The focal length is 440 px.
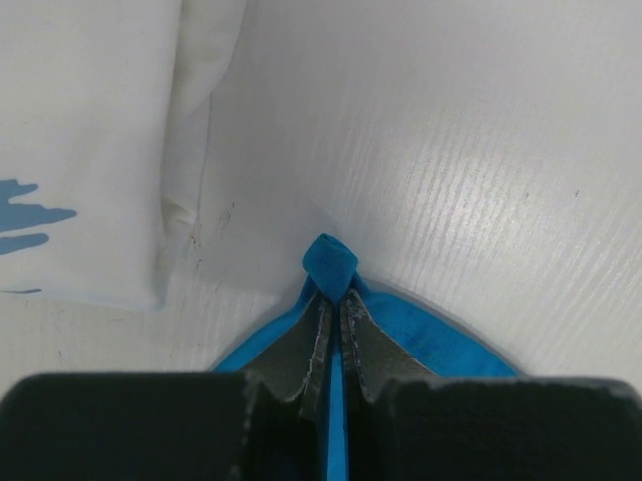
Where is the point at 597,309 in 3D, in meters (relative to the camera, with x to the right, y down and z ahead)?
(0.105, 0.026, 0.157)

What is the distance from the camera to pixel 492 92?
13.0cm

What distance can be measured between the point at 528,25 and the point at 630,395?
12.5 cm

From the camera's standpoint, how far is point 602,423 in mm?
29

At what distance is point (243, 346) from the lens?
0.16 meters

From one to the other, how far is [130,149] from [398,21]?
0.08 metres

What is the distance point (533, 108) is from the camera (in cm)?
13.1

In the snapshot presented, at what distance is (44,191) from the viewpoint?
105 millimetres

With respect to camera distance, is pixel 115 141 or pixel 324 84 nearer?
pixel 115 141

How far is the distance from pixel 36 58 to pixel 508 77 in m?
0.12

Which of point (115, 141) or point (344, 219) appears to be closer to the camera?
point (115, 141)

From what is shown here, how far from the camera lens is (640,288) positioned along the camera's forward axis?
0.15m

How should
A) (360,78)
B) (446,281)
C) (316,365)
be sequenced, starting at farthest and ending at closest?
(446,281) > (360,78) > (316,365)

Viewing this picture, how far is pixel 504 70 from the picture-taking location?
0.419ft

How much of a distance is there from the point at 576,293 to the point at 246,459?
15.9 centimetres

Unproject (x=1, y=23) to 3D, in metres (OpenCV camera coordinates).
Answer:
(-0.069, -0.047, 0.095)

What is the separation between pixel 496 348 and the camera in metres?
0.16

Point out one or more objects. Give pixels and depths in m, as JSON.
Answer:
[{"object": "blue cloth", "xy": [329, 267], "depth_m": 0.143}]
